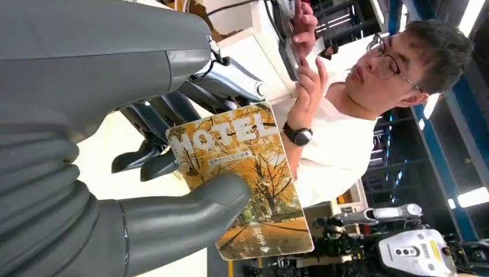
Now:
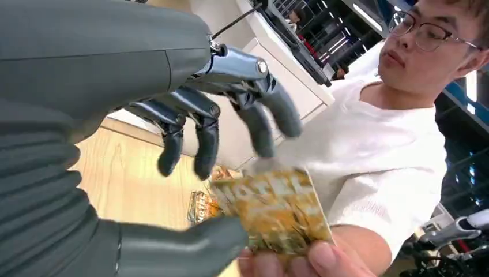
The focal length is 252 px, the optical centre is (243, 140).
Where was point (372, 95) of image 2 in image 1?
[335, 95]
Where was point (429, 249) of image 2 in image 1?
[337, 225]
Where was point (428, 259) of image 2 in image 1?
[333, 232]
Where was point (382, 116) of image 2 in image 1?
[335, 116]
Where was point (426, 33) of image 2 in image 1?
[388, 63]
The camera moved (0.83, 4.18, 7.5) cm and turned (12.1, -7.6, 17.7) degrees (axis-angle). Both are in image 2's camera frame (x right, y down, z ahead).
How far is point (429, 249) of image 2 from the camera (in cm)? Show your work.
Match in image 1: (337, 225)
Lens distortion: small
Without the rotation = (337, 225) rotated by (-12.1, 7.6, -17.7) degrees = (423, 252)
Shift in x = 423 - 429 = -6 px, too small to triangulate
Depth: about 168.0 cm
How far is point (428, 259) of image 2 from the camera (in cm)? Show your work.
Match in image 1: (333, 232)
Lens distortion: small
Without the rotation = (333, 232) rotated by (-12.1, 7.6, -17.7) degrees = (421, 262)
Shift in x = 421 - 428 = -7 px, too small to triangulate
Depth: about 163.0 cm
